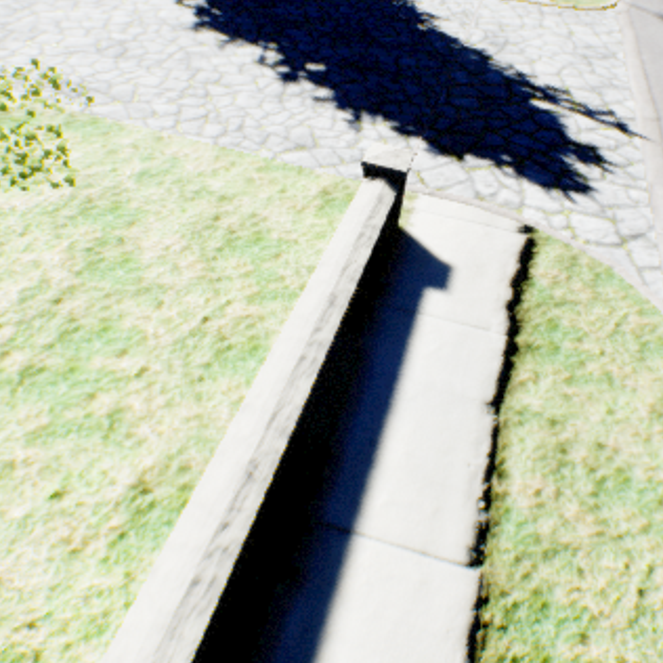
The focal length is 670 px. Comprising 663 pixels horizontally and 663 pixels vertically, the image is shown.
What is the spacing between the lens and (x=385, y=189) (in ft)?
20.5

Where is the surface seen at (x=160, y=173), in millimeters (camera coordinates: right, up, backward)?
(-1896, 1814, -7598)

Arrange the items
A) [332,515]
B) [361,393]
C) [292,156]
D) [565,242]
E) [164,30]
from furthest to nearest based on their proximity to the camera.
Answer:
[164,30]
[292,156]
[565,242]
[361,393]
[332,515]

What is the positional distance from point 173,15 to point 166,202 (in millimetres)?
5918

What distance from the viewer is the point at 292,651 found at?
4.07m

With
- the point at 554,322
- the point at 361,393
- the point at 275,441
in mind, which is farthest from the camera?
the point at 554,322

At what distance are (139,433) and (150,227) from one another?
2.50 metres

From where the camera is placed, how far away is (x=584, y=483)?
4.96 metres

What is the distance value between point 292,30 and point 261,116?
11.9ft

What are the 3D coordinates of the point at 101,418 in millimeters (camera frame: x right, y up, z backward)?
(-1599, -560, -5188)

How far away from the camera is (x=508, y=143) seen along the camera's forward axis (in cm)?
895

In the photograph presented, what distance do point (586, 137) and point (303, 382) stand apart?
7.09 metres

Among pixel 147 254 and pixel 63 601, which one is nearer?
pixel 63 601

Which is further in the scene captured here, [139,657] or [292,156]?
[292,156]

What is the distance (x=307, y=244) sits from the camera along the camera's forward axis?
6.90m

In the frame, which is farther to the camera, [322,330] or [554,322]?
[554,322]

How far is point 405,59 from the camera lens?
11.1 metres

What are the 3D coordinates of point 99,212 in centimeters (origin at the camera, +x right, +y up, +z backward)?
(-230, 124, -695)

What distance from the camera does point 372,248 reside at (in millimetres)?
5660

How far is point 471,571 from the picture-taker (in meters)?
4.45

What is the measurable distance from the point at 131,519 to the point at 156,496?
20 cm

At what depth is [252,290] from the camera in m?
6.31

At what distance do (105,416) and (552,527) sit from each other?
3.22 m
